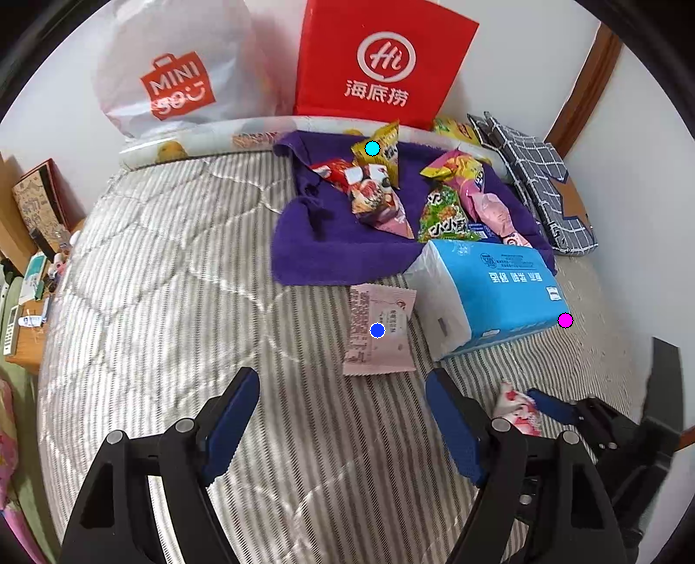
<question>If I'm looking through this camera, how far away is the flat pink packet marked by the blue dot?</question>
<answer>196 mm</answer>
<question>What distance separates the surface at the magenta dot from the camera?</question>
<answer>278 mm</answer>
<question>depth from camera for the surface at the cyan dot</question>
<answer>247 mm</answer>
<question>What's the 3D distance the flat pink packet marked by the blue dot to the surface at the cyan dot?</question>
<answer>189 mm</answer>
